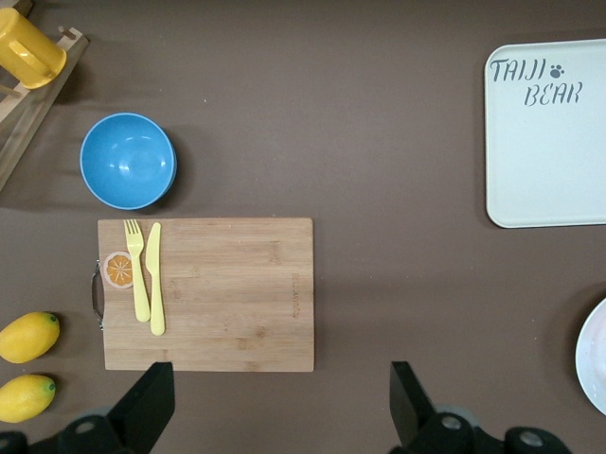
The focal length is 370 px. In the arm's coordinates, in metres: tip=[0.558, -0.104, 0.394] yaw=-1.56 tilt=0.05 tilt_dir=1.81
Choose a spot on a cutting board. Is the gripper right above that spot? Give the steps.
Cutting board: pixel (239, 274)
Where the gripper would land: (311, 246)
Error right in the image ≈ -0.109 m
Error up in the image ≈ -0.041 m
Image right, in the arm's axes = (cos(yaw), sin(yaw)) = (cos(-1.56), sin(-1.56)) = (0.011, -1.000)
Image up, in the arm's axes = (-sin(yaw), cos(yaw)) = (1.000, 0.011)
Move = error right × image right + error up × image up = -0.109 × (0.011, -1.000) + (-0.041) × (1.000, 0.011) = (-0.042, 0.109) m
Goal = tip + move = (0.558, -0.104) + (-0.042, 0.109) = (0.516, 0.005) m
Distance to move = √((-0.042)² + 0.109²) = 0.117 m
Lined up (within 0.02 m)? 0.117 ≥ 0.02, so no
